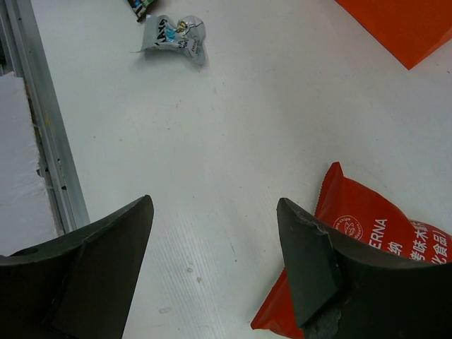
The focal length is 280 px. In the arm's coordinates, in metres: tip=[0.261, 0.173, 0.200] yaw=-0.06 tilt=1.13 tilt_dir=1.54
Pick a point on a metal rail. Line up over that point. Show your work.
Metal rail: pixel (42, 141)
Where the gripper would land: (232, 224)
Error right in the picture ≈ -0.264 m
Error up in the picture ≈ 0.113 m
Picture right, in the arm's axes = (cos(yaw), sin(yaw)) = (cos(-0.06), sin(-0.06)) = (0.998, -0.060)
Picture up, in the arm's axes = (-sin(yaw), cos(yaw)) = (0.060, 0.998)
Move = error right * picture right + error up * picture up = -0.264 * (0.998, -0.060) + 0.113 * (0.060, 0.998) = (-0.257, 0.129) m
Goal = tip + move = (0.261, 0.173) + (-0.257, 0.129) = (0.004, 0.302) m
Distance to move = sqrt((-0.257)^2 + 0.129^2) = 0.288 m
Lined up to begin with (within 0.02 m)? 0.288 >= 0.02, so no
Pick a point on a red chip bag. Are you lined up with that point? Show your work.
Red chip bag: pixel (374, 226)
Where the gripper would land: (232, 224)
Error right in the picture ≈ 0.134 m
Error up in the picture ≈ -0.006 m
Picture right, in the arm's axes = (cos(yaw), sin(yaw)) = (cos(-0.06), sin(-0.06)) = (0.998, -0.060)
Picture up, in the arm's axes = (-sin(yaw), cos(yaw)) = (0.060, 0.998)
Move = error right * picture right + error up * picture up = 0.134 * (0.998, -0.060) + (-0.006) * (0.060, 0.998) = (0.133, -0.014) m
Goal = tip + move = (0.261, 0.173) + (0.133, -0.014) = (0.394, 0.159) m
Distance to move = sqrt(0.133^2 + (-0.014)^2) = 0.134 m
Lined up (within 0.02 m)? 0.134 >= 0.02, so no
